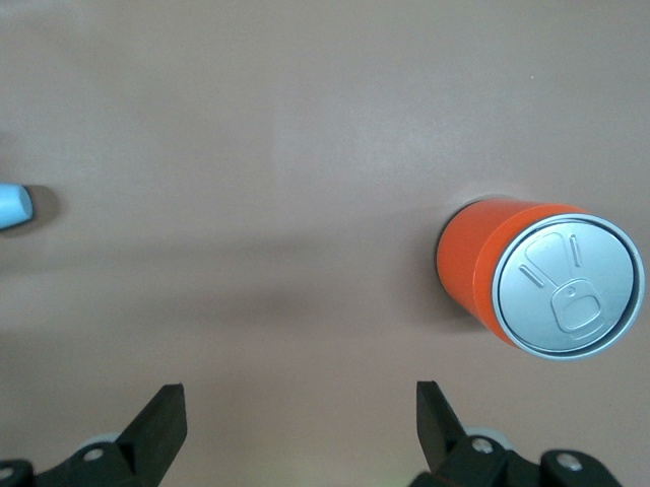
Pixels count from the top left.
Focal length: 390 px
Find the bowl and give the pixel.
not in view
Please tell me the depth of pixel 597,159 as seen from the camera. In mm, please. Just the number.
599
